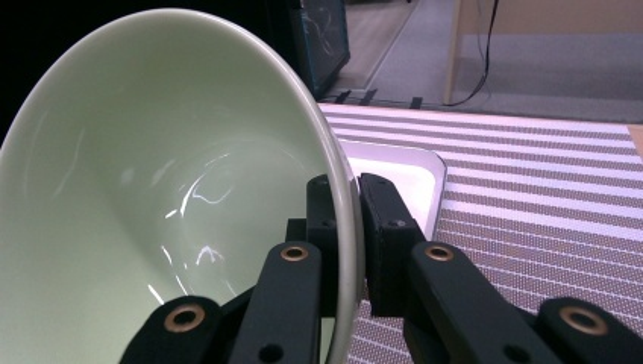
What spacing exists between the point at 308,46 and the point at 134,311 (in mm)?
1470

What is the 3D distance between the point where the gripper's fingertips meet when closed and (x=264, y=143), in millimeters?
57

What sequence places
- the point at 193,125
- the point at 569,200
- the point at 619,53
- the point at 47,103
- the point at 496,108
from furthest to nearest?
the point at 619,53 > the point at 496,108 > the point at 569,200 > the point at 193,125 > the point at 47,103

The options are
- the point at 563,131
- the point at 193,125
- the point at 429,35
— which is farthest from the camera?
the point at 429,35

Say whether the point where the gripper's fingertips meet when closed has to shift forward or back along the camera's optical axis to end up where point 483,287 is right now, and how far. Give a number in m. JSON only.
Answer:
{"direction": "back", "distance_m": 0.052}

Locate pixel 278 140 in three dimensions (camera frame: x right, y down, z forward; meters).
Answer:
(-0.019, -0.018, 0.145)

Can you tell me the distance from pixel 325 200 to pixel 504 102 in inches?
66.39

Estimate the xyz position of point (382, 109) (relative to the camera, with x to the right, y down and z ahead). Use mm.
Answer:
(78, -90, 415)

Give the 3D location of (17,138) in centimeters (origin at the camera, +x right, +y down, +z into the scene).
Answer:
(-12.1, -1.7, 13.0)

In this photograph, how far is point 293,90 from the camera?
8.1cm

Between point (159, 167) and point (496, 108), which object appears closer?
point (159, 167)

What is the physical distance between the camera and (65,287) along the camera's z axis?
5.60 inches

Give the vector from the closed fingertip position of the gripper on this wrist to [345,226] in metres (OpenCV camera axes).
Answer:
(-0.003, 0.004, -0.037)

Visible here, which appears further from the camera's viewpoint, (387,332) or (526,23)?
(526,23)

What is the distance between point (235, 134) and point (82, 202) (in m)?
0.082

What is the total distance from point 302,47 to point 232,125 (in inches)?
52.66

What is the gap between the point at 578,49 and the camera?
1726 mm

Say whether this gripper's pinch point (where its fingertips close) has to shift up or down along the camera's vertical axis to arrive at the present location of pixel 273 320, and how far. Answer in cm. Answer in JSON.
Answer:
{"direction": "down", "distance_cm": 1.6}

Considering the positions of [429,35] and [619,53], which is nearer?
[619,53]

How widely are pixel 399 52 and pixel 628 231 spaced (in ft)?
6.574

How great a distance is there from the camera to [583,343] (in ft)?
0.167

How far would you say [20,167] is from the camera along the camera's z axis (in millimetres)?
135

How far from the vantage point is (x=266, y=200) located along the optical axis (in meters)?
0.152

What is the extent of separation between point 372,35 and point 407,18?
369 millimetres

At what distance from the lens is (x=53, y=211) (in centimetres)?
14.8

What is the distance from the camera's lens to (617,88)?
4.765 feet

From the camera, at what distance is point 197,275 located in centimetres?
16.2
